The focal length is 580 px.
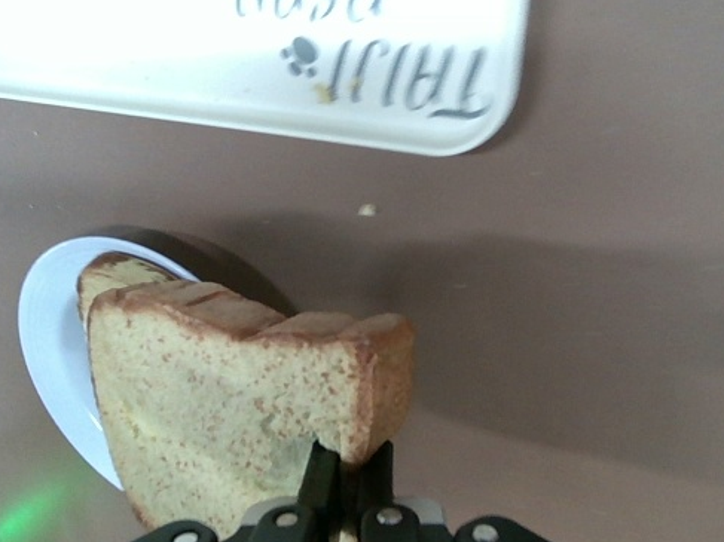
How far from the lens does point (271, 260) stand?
342 mm

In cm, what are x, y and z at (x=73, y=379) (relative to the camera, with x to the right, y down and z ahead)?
(-20.6, 7.8, 42.3)

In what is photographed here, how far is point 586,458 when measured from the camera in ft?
1.006

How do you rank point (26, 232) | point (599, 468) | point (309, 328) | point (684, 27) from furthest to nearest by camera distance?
point (26, 232), point (599, 468), point (684, 27), point (309, 328)

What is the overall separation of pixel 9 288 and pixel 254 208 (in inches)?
9.83

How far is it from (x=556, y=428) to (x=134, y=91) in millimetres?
301

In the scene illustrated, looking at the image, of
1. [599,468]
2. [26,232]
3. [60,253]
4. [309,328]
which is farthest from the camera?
[26,232]

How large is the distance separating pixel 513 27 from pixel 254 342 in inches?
6.72

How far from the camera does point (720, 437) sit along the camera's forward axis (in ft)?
0.889

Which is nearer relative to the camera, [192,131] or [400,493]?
[192,131]

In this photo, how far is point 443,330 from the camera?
1.023 ft

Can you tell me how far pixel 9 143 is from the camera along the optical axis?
39.4 cm

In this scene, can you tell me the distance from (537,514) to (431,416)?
0.085 meters

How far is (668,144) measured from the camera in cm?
23.3

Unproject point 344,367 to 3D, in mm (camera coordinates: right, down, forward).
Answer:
(-4, 23, 137)

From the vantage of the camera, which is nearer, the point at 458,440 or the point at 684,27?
the point at 684,27

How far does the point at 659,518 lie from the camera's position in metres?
0.302

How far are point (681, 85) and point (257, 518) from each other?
0.723ft

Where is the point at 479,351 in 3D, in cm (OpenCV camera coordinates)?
(6.4, 4.3, 30.8)

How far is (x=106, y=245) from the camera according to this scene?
342 millimetres

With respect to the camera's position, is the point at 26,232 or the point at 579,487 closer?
the point at 579,487

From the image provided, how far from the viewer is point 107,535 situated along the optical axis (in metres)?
0.541

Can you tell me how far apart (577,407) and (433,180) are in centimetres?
14.1
